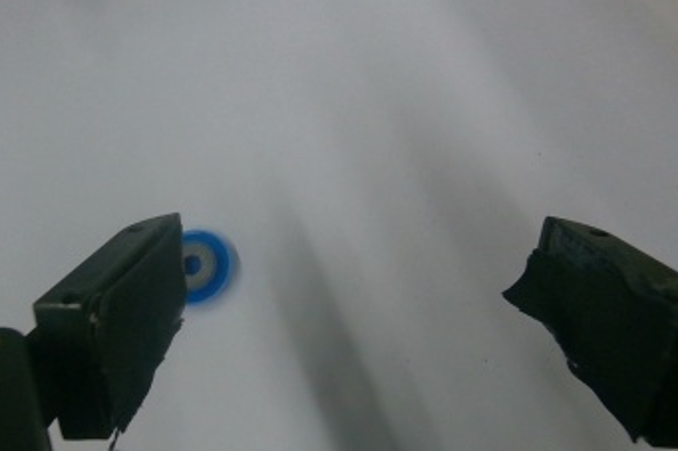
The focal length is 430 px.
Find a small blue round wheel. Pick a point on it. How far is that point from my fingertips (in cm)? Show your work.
Where the fingertips would meet: pixel (347, 241), depth ~ 11.2 cm
Small blue round wheel: pixel (207, 251), depth ~ 16.6 cm
Forward = object depth - fingertip depth = 16.6 - 11.2 = 5.4 cm
Right of the fingertips ~ -4.9 cm
Down from the fingertips ~ 0.7 cm
Straight-line distance = sqrt(forward**2 + right**2 + down**2) = sqrt(5.4**2 + (-4.9)**2 + 0.7**2) = 7.3 cm
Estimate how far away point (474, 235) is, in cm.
17.0
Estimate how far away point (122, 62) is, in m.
0.208
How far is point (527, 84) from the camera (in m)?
0.191
